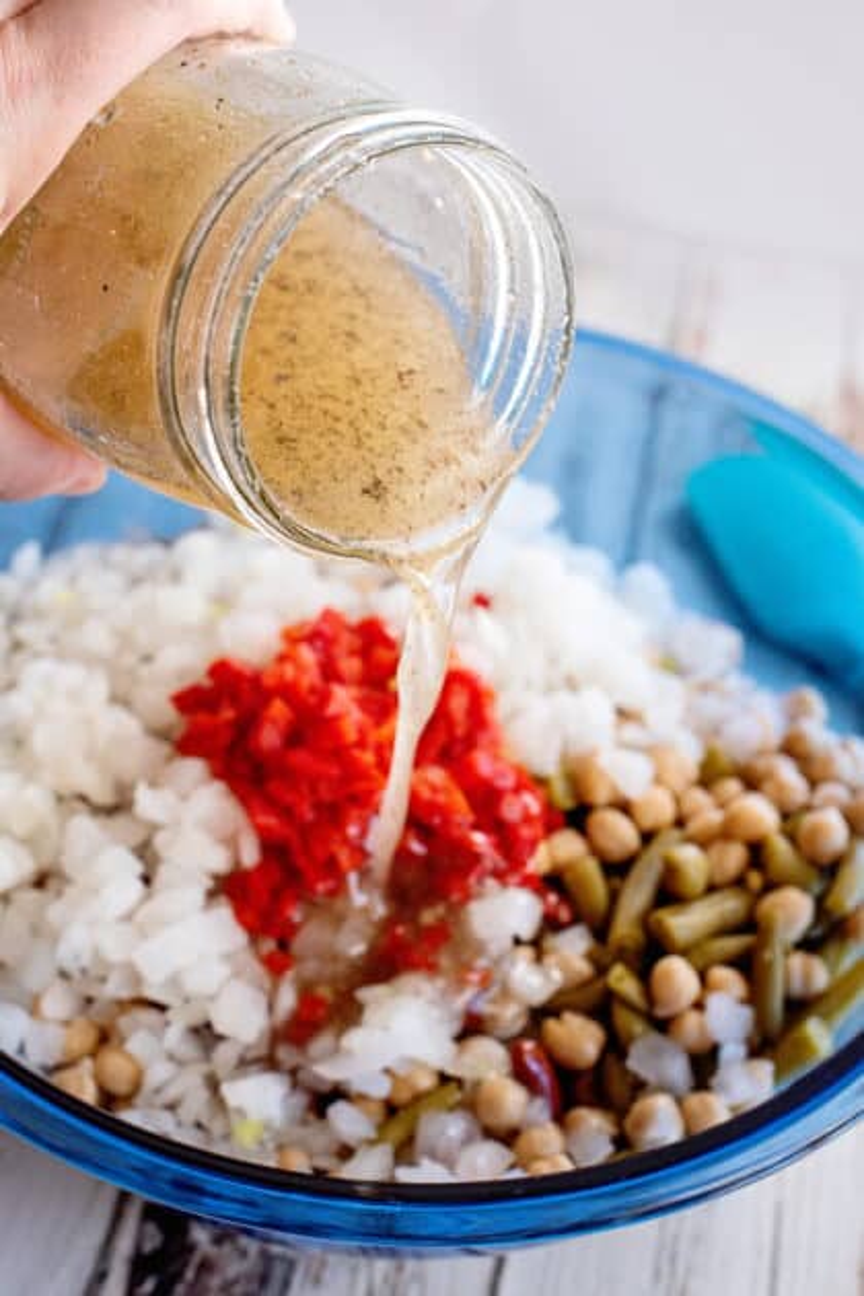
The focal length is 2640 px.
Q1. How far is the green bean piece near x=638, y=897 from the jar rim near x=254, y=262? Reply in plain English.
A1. Estimated: 19.4 centimetres.

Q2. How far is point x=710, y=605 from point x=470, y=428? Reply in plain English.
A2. Estimated: 16.7 centimetres.

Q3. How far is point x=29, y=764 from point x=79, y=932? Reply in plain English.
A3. Estimated: 4.8 centimetres.

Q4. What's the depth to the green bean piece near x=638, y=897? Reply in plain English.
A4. The green bean piece near x=638, y=897 sits about 57.8 centimetres away.

